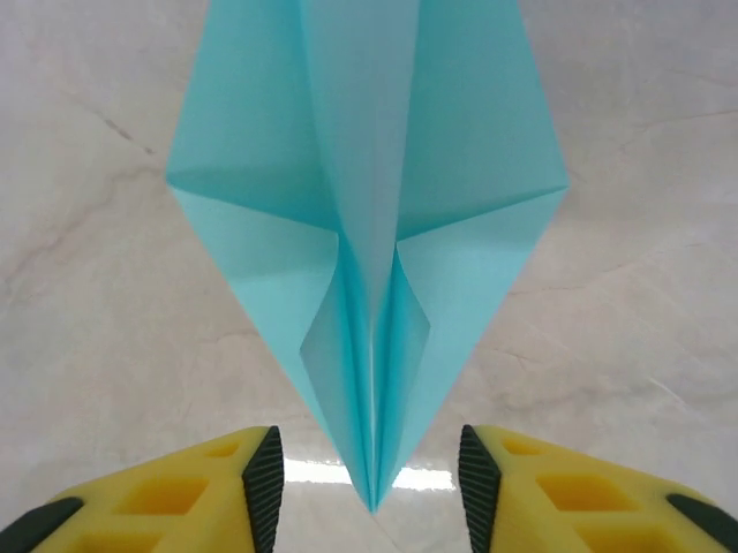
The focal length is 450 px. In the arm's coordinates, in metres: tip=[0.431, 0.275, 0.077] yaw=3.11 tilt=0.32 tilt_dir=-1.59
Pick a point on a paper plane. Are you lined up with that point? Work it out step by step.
Paper plane: pixel (369, 219)
Going straight down, the gripper lands at: (370, 396)
Offset right in the picture ≈ 0.000 m
Offset up in the picture ≈ 0.046 m
Picture right, in the arm's axes = (cos(yaw), sin(yaw)) = (cos(3.11), sin(3.11)) = (-1.000, 0.032)
Picture up, in the arm's axes = (-sin(yaw), cos(yaw)) = (-0.032, -1.000)
Move = offset right × picture right + offset up × picture up = 0.000 × (-1.000, 0.032) + 0.046 × (-0.032, -1.000) = (-0.001, -0.046) m
Target = tip + move = (0.431, 0.275) + (-0.001, -0.046) = (0.430, 0.229) m
Length of the move = √((-0.001)² + (-0.046)²) = 0.046 m
Lined up (within 0.02 m)? 0.046 ≥ 0.02, so no
